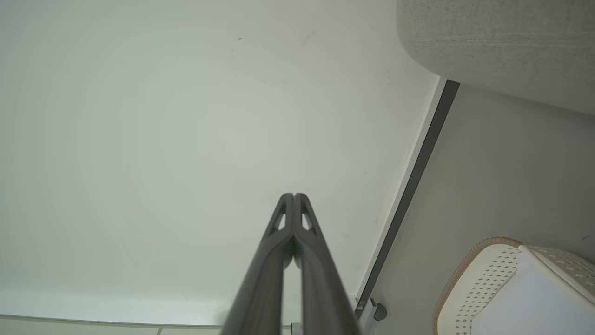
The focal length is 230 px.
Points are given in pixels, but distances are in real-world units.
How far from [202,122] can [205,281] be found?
691mm

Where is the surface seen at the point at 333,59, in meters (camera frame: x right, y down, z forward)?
(0.093, -0.317, 0.564)

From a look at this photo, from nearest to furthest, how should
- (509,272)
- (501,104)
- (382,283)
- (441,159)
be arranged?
(509,272) < (501,104) < (441,159) < (382,283)

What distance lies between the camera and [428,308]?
694 mm

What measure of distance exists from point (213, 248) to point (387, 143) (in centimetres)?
72.9

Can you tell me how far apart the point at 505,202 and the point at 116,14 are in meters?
0.96

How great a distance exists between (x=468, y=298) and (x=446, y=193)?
30.3cm

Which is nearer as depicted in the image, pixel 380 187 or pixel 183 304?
pixel 380 187

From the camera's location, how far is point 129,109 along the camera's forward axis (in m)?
0.59

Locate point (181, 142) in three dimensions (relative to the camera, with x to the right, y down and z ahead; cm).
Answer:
(-33.1, -12.4, 65.0)

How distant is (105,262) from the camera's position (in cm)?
87.6

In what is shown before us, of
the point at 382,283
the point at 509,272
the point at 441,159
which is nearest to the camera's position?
the point at 509,272

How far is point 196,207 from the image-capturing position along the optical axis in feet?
2.52

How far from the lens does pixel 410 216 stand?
32.11 inches

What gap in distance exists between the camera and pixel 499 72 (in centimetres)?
20.8

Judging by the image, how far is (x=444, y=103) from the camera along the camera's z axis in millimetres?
628

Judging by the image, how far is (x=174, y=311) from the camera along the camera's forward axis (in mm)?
1033

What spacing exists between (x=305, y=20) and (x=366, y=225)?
2.239ft

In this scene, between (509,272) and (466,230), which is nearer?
(509,272)

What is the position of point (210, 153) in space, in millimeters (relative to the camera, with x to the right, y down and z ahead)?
(-255, -96, 672)

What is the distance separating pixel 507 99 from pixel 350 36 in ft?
1.26

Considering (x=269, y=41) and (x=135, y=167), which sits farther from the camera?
(x=135, y=167)

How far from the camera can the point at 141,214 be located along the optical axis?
2.514 ft
